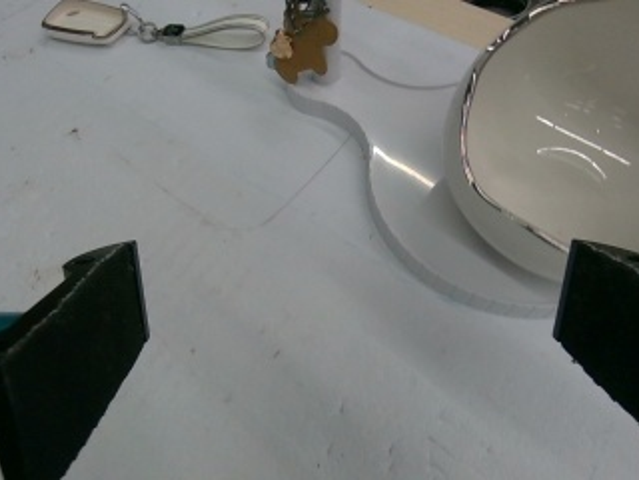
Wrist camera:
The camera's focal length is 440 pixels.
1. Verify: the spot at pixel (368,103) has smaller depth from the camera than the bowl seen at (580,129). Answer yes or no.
no
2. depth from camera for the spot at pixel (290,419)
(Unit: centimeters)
20.9 centimeters
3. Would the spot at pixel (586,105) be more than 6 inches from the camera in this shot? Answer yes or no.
yes
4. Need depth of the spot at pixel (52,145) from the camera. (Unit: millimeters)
300 millimeters
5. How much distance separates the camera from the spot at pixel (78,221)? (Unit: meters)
0.267 meters
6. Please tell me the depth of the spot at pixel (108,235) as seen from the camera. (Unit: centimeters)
26.2 centimeters
